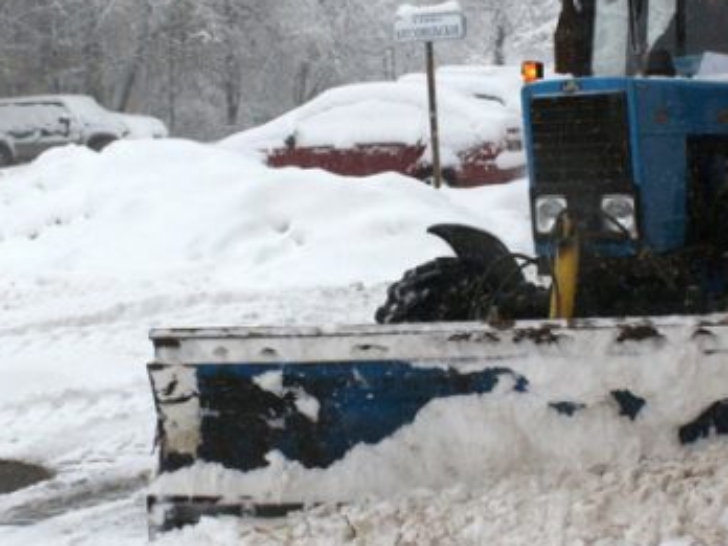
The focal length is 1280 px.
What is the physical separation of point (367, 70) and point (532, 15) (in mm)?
15576

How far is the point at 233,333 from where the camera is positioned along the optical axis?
12.6 ft

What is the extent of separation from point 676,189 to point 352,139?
31.7 feet

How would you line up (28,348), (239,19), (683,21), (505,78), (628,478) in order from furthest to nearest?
1. (239,19)
2. (505,78)
3. (28,348)
4. (683,21)
5. (628,478)

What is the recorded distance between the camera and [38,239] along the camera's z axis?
10576 mm

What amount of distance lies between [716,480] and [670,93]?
148cm

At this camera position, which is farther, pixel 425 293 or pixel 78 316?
pixel 78 316

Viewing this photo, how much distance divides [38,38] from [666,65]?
27.9m

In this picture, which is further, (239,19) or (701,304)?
(239,19)

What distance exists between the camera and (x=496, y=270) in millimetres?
4859

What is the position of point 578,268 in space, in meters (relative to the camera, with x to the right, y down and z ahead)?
(0.74, -0.01, 4.39)

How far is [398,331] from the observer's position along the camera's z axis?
3712 millimetres

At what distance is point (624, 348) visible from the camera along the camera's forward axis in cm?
355

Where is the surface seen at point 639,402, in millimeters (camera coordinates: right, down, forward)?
(776, 366, 3589)

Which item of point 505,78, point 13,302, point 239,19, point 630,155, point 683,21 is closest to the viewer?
point 630,155

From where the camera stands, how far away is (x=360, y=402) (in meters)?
3.78

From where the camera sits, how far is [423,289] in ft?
15.8

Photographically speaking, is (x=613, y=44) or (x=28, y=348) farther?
(x=28, y=348)

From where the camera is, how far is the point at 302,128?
1438cm

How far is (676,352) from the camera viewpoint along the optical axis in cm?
353

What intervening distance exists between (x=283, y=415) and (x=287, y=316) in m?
4.20

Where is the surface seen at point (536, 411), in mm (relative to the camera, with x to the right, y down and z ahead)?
(493, 394, 3647)

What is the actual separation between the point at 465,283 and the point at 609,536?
1.67 m
